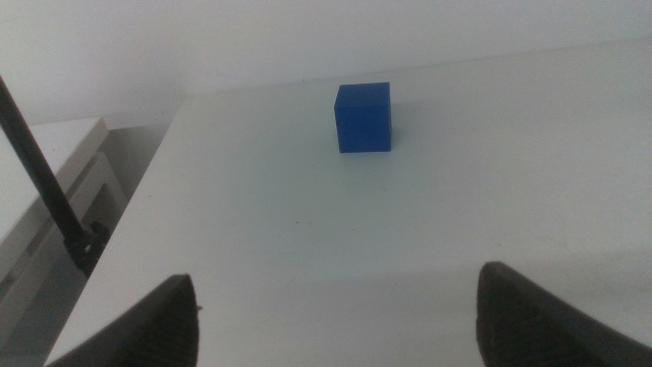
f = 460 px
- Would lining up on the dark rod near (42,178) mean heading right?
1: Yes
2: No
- 2: No
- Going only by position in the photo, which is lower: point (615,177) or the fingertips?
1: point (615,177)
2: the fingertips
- 2: the fingertips
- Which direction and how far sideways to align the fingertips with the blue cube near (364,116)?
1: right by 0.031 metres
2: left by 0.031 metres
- 1: right by 0.031 metres
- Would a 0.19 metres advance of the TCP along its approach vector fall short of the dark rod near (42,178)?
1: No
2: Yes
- 2: Yes
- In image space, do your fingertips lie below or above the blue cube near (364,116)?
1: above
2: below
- 2: below
